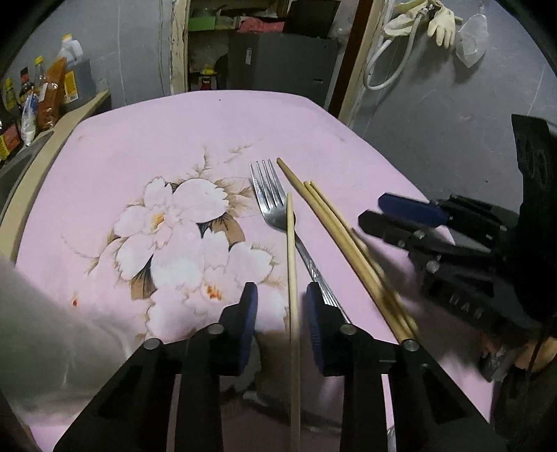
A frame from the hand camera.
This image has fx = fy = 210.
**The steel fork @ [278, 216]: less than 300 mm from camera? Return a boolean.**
true

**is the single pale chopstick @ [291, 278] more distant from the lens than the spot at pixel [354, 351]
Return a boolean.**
true

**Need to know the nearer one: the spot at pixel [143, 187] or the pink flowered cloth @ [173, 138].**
the spot at pixel [143, 187]

